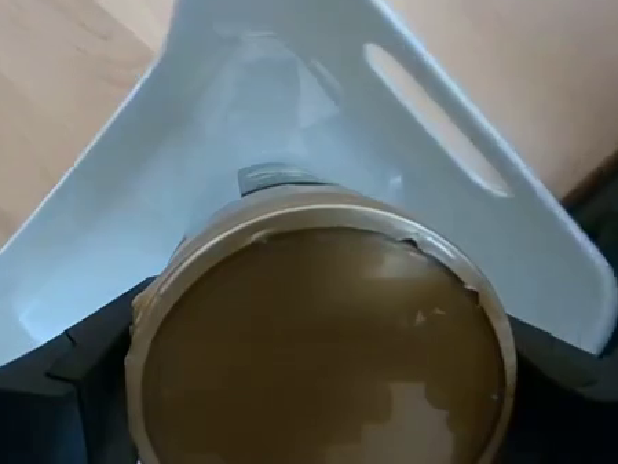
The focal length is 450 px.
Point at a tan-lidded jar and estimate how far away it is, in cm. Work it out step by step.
Position in the image: (322, 351)
Opposite edges: (134, 324), (508, 324)
Apparent span = 508 − 134 = 374 px
Real span ≈ 5.7 cm
Distance = focal length × real span ÷ apparent span = 450 × 5.7 ÷ 374 = 6.9 cm
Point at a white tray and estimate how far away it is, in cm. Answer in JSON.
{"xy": [260, 91], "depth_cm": 17.6}
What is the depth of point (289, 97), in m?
0.177
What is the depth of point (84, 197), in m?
0.192
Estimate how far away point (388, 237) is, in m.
0.065
